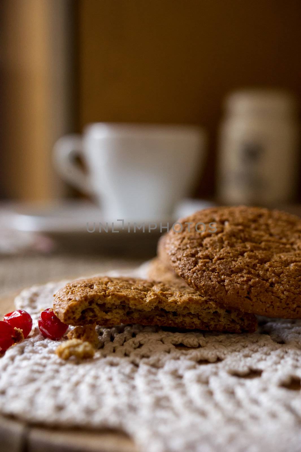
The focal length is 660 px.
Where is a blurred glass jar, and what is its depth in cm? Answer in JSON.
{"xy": [258, 148], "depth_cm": 49.8}
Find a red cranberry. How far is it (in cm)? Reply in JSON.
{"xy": [51, 325], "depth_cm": 25.0}
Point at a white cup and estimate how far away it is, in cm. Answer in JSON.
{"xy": [134, 167], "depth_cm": 43.3}
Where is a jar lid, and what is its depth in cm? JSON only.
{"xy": [261, 101], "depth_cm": 49.3}
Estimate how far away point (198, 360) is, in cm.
23.9
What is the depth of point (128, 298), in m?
0.251
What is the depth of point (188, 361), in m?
0.236
